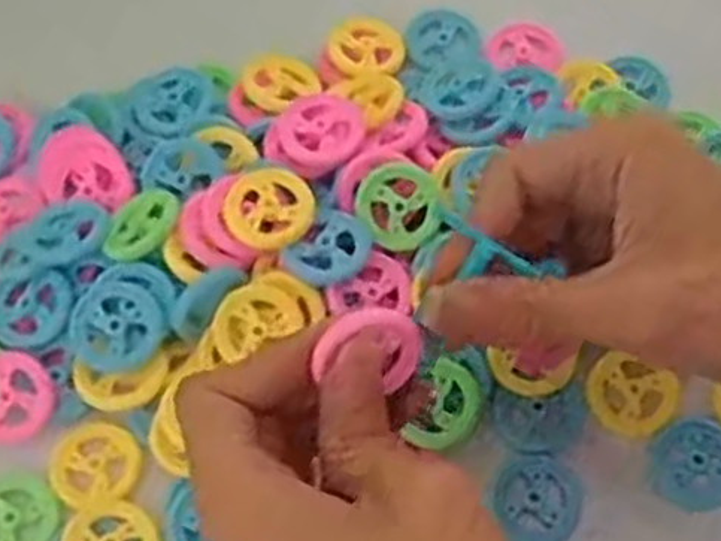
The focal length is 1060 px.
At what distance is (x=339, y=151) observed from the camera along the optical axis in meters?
0.369

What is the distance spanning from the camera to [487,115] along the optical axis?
15.09 inches

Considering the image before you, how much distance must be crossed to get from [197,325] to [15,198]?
0.321ft

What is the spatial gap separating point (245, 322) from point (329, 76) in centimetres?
11.0

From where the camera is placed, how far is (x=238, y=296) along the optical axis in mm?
353

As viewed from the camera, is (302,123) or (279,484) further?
(302,123)

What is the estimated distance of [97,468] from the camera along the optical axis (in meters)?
0.352

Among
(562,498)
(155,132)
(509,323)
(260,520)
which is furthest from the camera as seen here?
(155,132)

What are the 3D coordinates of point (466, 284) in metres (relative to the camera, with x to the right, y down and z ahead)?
(0.028, 0.004, 0.274)

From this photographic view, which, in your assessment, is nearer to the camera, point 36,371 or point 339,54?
point 36,371

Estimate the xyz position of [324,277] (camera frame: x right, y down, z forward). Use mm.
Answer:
(-12, 2, 355)

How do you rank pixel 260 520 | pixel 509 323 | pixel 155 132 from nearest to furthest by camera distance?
pixel 260 520, pixel 509 323, pixel 155 132

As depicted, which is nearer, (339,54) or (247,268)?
(247,268)

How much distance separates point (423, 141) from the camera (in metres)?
0.382

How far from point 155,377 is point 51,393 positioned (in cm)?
3.5

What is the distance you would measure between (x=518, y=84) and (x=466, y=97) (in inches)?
0.81

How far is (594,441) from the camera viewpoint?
34.8cm

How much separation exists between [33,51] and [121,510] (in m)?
0.239

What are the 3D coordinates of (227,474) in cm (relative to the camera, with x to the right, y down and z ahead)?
(-3.1, 4.8, 24.9)

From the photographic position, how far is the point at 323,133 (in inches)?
14.68

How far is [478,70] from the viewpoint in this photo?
39.0 centimetres

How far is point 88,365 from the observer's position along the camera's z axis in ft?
1.149

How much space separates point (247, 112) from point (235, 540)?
0.633 ft
